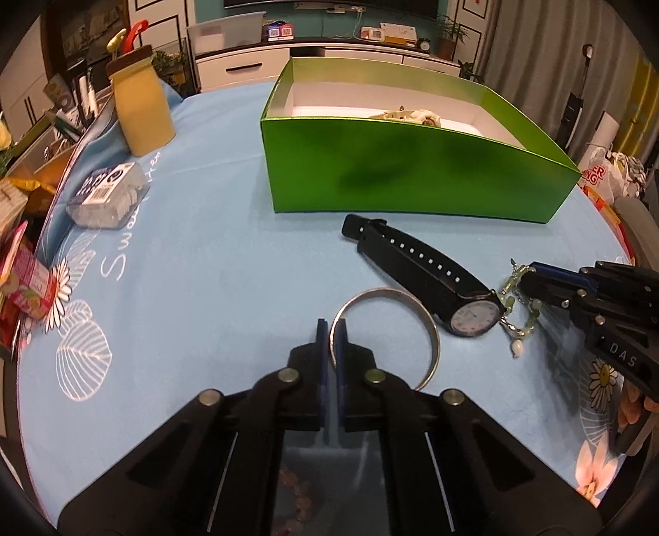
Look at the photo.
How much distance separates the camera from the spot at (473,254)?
Around 16.4 cm.
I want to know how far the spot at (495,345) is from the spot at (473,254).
It comes to 6.9 cm.
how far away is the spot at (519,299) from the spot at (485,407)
Close to 8.3 cm.
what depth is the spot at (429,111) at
Roughly 21.4 cm from the viewpoint.
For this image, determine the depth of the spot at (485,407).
It's 10.4 cm away.
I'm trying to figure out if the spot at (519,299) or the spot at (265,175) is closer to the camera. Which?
That would be the spot at (519,299).
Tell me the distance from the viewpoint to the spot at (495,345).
About 12.5 cm from the camera.
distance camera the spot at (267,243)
Estimated at 16.1 cm.
